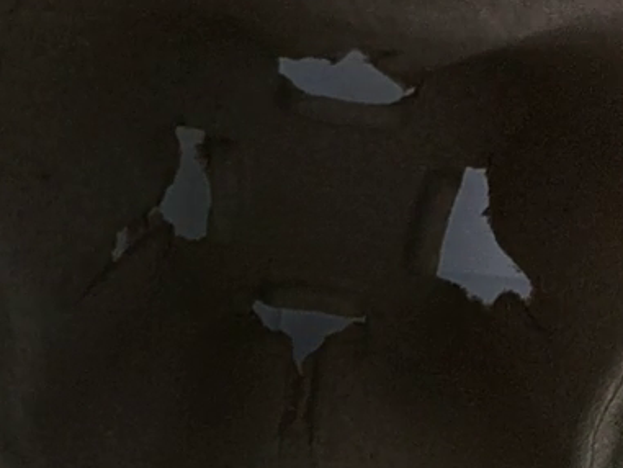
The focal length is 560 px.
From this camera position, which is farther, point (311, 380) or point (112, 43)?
point (311, 380)

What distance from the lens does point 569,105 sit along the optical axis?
0.074m

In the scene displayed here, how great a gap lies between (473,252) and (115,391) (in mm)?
63

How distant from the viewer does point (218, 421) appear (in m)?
0.086

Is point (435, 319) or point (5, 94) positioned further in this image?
point (435, 319)

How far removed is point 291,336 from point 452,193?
3.6 centimetres

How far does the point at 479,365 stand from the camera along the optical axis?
8.7 cm

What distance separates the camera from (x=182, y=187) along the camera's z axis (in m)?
0.089

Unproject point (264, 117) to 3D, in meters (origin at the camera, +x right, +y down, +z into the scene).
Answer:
(-0.007, -0.018, 0.084)

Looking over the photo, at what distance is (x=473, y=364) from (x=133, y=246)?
0.059 meters

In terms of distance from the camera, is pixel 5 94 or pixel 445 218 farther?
pixel 445 218

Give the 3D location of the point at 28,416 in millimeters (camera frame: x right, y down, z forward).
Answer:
(-45, 29, 78)

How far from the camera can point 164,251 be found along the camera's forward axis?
9.1cm

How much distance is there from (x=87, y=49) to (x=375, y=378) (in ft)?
0.226

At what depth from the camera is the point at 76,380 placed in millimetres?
82

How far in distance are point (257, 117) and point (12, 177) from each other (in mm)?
38

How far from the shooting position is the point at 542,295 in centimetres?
8.3

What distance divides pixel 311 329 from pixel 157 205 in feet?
0.110

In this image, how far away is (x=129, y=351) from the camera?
0.283 feet

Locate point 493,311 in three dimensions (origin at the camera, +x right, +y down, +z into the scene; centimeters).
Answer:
(3.0, 1.2, 8.9)

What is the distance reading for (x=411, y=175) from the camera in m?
0.088
